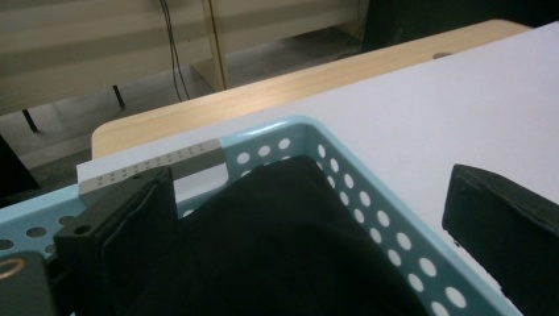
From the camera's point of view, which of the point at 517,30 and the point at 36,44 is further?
the point at 36,44

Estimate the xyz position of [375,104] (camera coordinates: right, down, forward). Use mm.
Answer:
(117, -66, 351)

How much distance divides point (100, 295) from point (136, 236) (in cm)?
1.4

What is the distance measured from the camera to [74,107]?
1.61m

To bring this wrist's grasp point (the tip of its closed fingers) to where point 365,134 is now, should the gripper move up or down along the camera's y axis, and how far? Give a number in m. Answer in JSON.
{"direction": "up", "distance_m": 0.033}

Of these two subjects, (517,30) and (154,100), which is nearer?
(517,30)

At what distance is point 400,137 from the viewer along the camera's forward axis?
0.31 metres

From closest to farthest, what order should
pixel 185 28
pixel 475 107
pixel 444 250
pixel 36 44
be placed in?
1. pixel 444 250
2. pixel 475 107
3. pixel 36 44
4. pixel 185 28

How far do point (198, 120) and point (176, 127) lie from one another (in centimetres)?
2.9

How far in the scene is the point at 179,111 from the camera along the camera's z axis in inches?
15.36

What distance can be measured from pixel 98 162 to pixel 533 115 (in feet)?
1.59

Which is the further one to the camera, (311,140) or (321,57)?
(321,57)

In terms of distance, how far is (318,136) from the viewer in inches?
7.28

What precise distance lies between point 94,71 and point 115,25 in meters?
0.21

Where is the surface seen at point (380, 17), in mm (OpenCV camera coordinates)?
(506, -709, 1432)

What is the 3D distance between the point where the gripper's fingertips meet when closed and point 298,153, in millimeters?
91

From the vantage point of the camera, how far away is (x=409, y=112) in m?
0.34

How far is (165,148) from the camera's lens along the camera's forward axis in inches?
12.01

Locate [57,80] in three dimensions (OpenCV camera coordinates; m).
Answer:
(-0.896, -0.312, 1.143)

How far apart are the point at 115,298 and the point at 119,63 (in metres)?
1.40

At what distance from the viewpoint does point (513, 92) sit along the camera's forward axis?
36.3 centimetres

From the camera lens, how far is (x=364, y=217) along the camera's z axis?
0.16 meters

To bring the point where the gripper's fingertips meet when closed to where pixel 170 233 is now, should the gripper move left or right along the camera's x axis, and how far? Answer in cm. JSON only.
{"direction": "left", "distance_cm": 4.2}

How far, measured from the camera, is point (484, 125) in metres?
0.32

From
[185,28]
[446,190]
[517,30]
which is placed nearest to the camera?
[446,190]

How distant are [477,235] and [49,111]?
6.713 feet

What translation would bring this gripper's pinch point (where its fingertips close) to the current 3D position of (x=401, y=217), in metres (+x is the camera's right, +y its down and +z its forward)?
(0.049, 0.021, 0.024)
